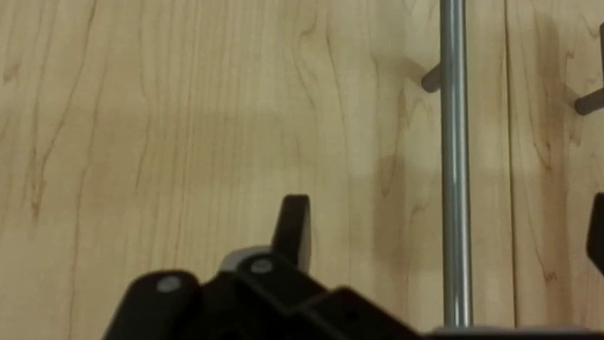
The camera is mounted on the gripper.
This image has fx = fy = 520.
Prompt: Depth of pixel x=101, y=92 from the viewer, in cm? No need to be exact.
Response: About 23 cm.

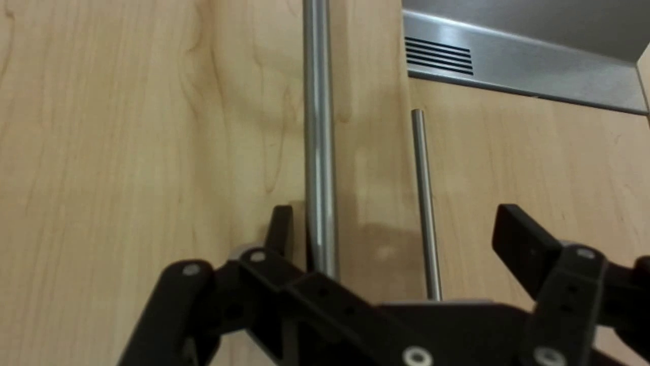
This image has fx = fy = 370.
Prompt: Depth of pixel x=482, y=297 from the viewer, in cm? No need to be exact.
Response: About 30 cm.

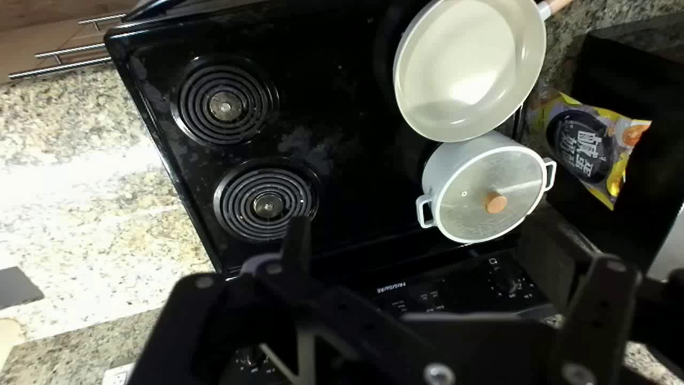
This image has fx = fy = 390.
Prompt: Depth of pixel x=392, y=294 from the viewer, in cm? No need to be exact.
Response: About 84 cm.

